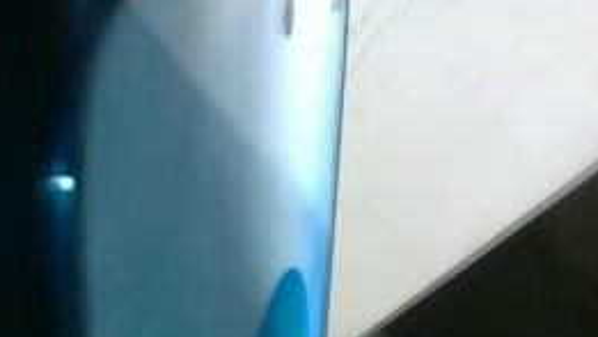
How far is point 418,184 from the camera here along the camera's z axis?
2.316ft

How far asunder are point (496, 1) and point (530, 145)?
0.137 metres

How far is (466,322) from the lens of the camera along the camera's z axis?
3.814ft

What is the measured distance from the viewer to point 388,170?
708 mm

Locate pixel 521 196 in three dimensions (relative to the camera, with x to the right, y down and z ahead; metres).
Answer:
(0.189, 0.025, 0.664)

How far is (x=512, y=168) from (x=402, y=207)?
130mm

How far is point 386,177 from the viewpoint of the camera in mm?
718

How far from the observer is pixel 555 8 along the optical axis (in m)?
0.519

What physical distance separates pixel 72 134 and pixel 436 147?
0.635 metres

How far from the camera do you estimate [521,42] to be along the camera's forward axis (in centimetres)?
54.9

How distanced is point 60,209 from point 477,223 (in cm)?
70.0

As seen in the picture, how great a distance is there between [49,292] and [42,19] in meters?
0.015

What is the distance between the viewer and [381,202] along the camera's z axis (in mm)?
748

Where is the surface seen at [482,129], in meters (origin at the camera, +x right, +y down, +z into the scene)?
(0.145, -0.030, 0.623)

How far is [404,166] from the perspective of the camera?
694 mm

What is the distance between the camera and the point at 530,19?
1.752 ft

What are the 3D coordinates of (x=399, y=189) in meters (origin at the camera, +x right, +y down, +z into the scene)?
(0.093, 0.021, 0.722)
